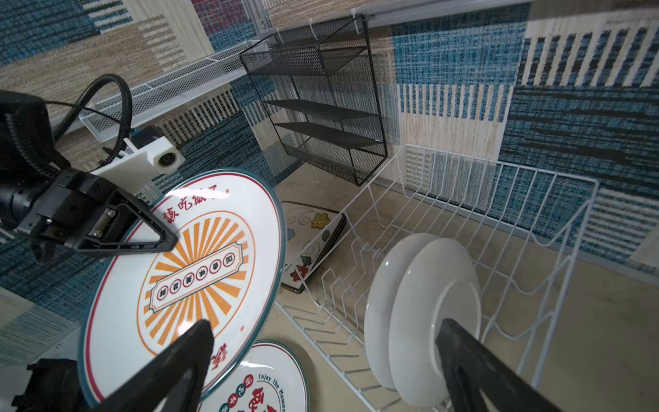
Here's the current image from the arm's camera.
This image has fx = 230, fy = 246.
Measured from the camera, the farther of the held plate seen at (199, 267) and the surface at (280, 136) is the surface at (280, 136).
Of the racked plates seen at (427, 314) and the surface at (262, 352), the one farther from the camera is the surface at (262, 352).
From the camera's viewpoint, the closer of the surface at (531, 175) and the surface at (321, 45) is the surface at (531, 175).
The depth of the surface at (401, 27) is 43.9cm.
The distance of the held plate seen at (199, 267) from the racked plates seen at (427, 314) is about 24.3cm.
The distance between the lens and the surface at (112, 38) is 51.4cm.
